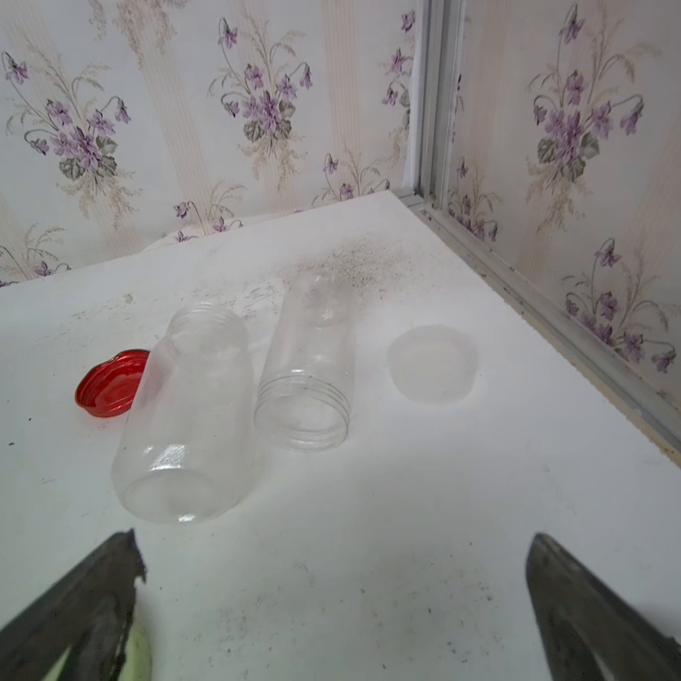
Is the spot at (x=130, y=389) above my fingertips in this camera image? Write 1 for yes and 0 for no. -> 1
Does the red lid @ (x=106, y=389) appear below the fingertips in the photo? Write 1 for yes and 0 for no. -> 0
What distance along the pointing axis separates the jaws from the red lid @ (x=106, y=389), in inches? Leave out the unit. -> 8.0
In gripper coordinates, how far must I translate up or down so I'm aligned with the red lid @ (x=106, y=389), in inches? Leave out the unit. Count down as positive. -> 3.5
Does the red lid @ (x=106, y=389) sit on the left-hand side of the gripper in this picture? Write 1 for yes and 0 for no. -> 1
